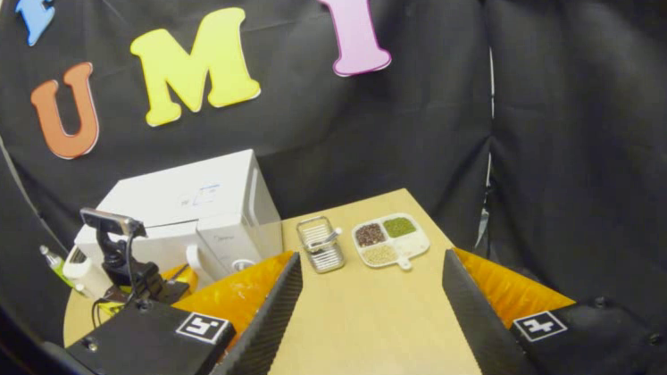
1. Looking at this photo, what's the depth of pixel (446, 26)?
~68.8 centimeters
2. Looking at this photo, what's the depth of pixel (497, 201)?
~106.2 centimeters
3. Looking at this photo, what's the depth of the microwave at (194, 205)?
~49.4 centimeters
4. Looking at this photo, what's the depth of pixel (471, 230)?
~121.9 centimeters
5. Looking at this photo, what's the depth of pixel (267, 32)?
~65.9 centimeters
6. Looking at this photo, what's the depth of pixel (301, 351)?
~43.7 centimeters
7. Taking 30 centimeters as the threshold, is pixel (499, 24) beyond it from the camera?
Yes
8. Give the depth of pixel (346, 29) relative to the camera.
~67.3 centimeters
